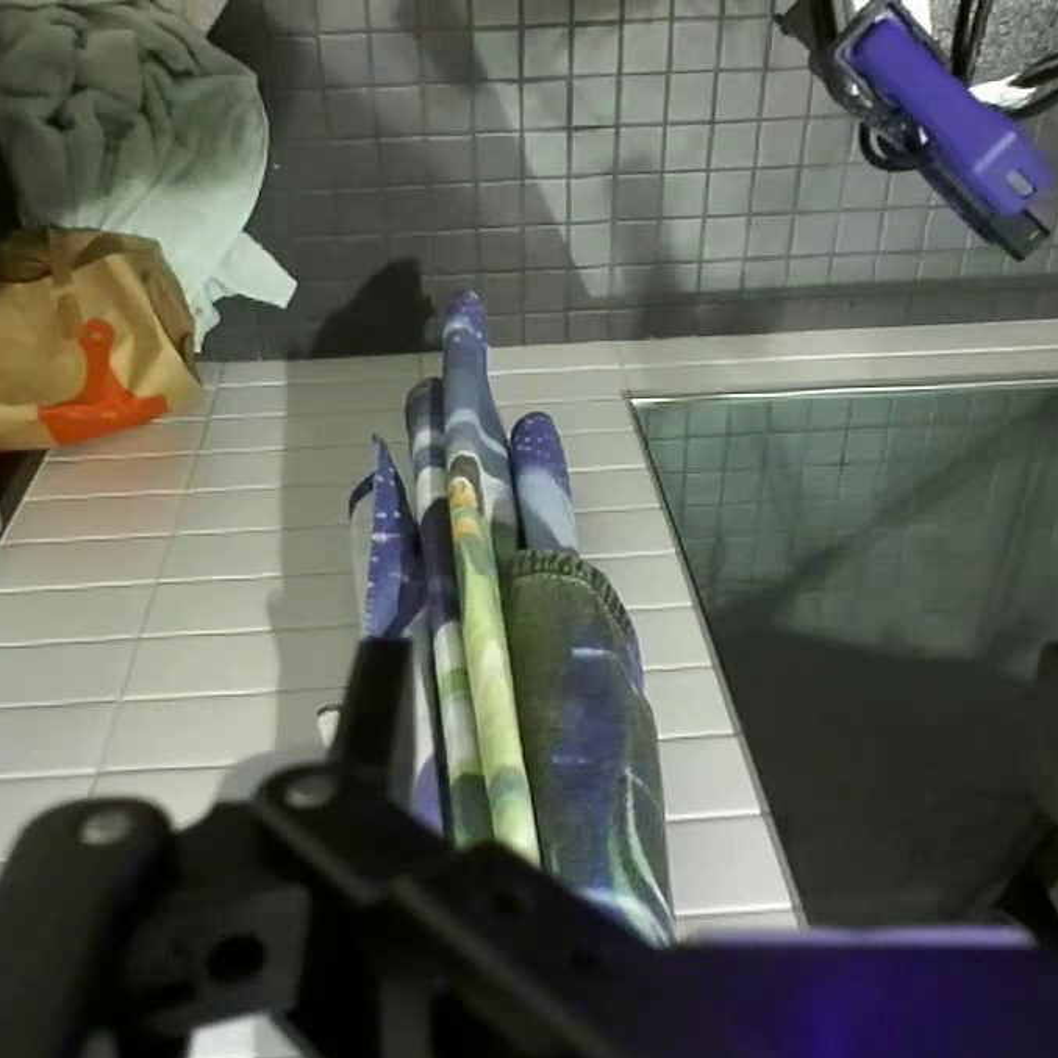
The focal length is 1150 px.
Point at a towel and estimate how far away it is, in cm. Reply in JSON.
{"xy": [127, 103], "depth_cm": 110.7}
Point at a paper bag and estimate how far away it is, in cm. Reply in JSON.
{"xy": [64, 322], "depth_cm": 102.9}
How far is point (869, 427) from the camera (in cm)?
151.5
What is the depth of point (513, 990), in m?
0.082
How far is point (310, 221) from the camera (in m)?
1.296
